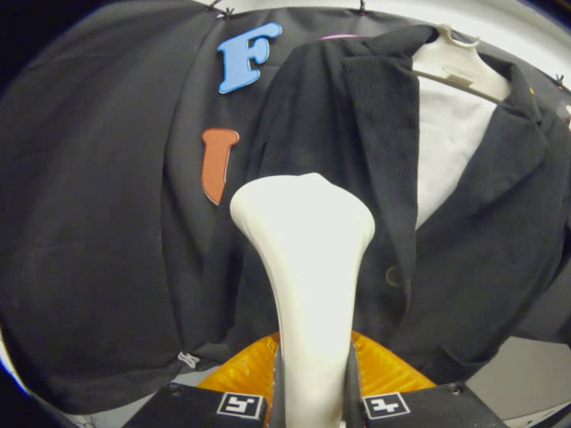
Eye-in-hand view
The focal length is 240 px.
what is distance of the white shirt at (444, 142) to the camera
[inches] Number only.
7.3
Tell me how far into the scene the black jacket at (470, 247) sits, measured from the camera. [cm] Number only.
16.6
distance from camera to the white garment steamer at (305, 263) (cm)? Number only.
12.2
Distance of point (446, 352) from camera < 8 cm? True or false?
False
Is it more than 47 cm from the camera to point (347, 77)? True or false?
False
